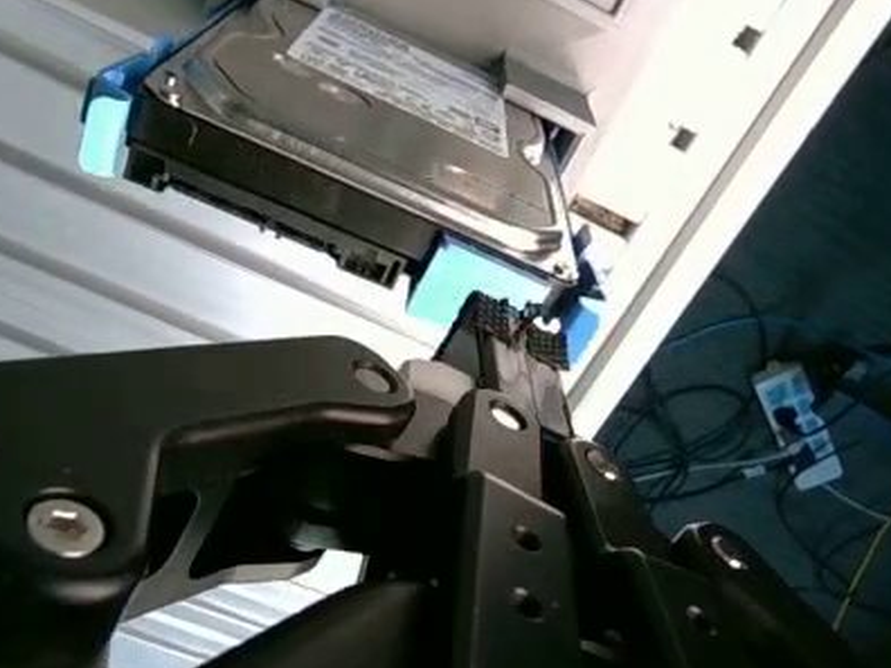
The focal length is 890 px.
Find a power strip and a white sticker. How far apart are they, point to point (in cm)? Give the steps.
Power strip: at (784, 390), depth ≈ 129.7 cm
White sticker: at (340, 43), depth ≈ 24.8 cm
Offset across the image ≈ 52.4 cm
Depth offset = 129.7 - 24.8 = 104.9 cm
Distance = √(offset across the image² + depth offset²) = √(52.4² + 104.9²) = 117.3 cm
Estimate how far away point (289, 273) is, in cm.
36.5
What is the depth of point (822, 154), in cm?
113.1
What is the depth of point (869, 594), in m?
1.545
